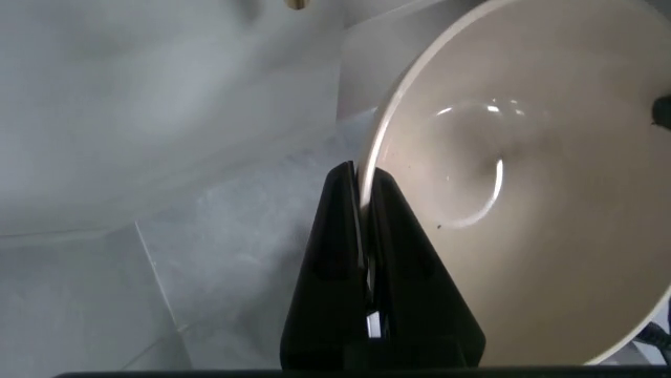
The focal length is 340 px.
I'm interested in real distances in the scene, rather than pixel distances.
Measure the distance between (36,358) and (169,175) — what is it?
25.3 cm

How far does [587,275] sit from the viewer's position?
0.156m

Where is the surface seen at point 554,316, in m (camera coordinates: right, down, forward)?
(0.100, 0.056, 0.154)

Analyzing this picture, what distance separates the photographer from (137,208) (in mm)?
537

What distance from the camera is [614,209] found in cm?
15.5

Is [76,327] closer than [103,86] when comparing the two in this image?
No

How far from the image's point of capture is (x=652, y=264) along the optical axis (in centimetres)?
14.1

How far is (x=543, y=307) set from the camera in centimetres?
15.8

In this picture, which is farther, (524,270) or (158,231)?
(158,231)

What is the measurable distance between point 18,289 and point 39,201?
5.83 inches

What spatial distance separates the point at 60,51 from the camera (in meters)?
0.170

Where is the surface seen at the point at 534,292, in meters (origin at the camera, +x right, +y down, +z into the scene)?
(0.096, 0.047, 0.163)

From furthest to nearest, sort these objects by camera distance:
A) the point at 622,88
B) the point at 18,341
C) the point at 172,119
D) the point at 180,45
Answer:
the point at 18,341 → the point at 172,119 → the point at 180,45 → the point at 622,88

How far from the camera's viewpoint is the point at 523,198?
0.571ft

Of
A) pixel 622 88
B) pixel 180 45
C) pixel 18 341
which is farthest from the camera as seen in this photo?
pixel 18 341

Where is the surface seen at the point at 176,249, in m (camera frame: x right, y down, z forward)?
(-0.309, 0.108, 0.667)

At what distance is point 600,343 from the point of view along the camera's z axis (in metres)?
0.138

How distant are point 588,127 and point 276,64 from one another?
214mm

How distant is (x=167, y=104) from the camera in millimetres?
263

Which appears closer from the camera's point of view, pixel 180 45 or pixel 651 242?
pixel 651 242

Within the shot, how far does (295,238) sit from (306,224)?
3.7cm

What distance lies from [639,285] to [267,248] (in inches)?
23.65

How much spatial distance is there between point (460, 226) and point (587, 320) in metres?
0.066
